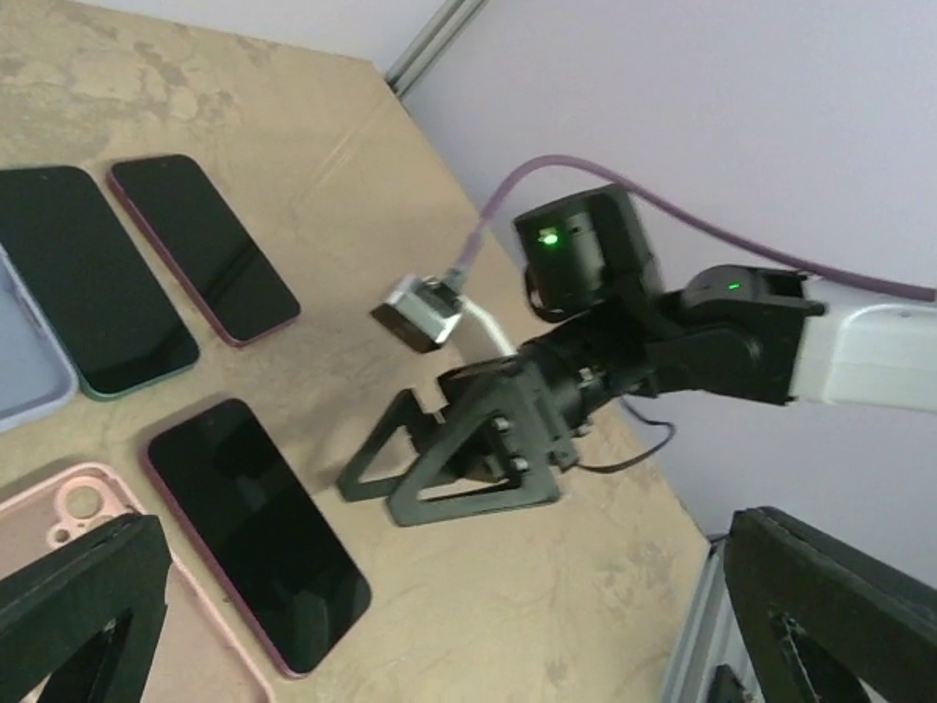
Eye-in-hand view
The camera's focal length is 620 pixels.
Robot self-check: advance 47 centimetres in gripper direction; still short of the dark phone seen at (118, 327)?
A: No
B: Yes
=> A
Robot self-check: advance 35 centimetres in gripper direction; still short of the lavender case seen at (3, 374)?
A: Yes
B: No
=> B
Is the lavender case seen at (3, 374) left or right of the robot hand?
A: left
B: right
=> A
Lateral offset direction of the dark phone seen at (118, 327) relative to the TCP: left or right?
A: right
B: left
=> B
